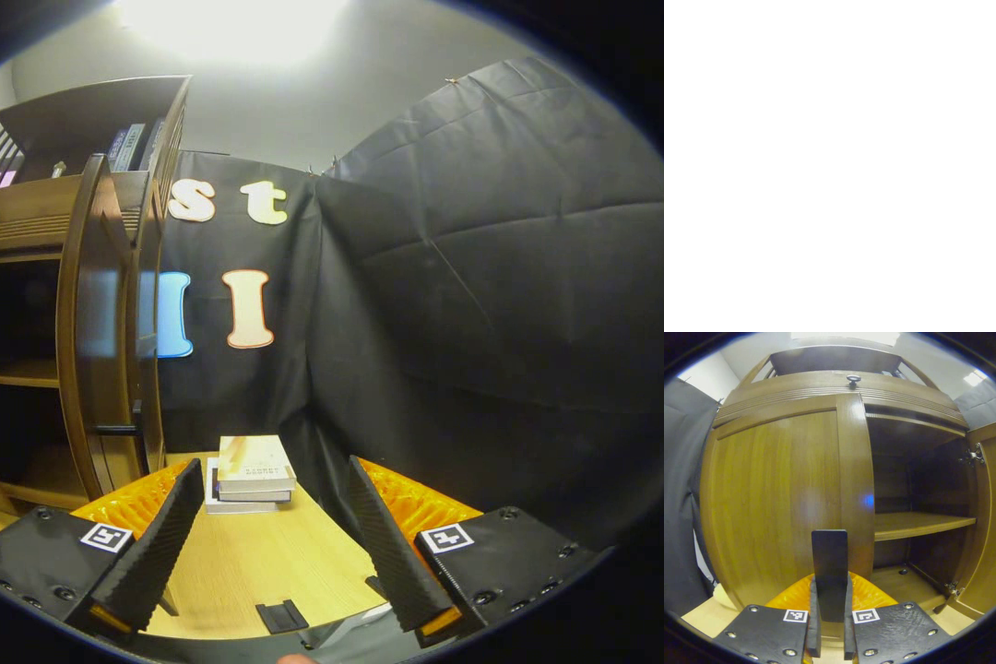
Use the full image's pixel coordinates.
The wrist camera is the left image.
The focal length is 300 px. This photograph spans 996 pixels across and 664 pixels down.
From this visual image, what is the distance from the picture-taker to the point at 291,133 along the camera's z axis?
49.34 inches

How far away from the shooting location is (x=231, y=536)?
1.476 feet

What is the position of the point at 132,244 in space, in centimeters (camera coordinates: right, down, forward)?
(-28.3, -15.1, 34.0)

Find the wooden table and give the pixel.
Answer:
(257,564)

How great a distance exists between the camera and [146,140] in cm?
43.6

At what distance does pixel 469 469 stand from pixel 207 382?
88.0 centimetres

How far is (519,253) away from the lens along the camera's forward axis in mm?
492

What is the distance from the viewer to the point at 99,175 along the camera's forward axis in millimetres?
112

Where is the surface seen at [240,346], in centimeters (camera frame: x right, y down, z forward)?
(-33.6, 6.4, 104.6)

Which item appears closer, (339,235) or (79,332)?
(79,332)

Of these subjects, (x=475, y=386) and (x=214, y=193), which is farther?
(x=214, y=193)

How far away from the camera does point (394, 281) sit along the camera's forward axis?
82.2cm

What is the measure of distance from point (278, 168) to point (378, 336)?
3.471ft

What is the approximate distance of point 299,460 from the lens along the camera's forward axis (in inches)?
45.51

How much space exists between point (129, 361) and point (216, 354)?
0.651 m

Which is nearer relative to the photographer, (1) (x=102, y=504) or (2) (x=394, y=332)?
(1) (x=102, y=504)

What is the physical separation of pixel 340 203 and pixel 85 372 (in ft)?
3.709

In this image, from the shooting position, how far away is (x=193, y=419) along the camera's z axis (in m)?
0.925
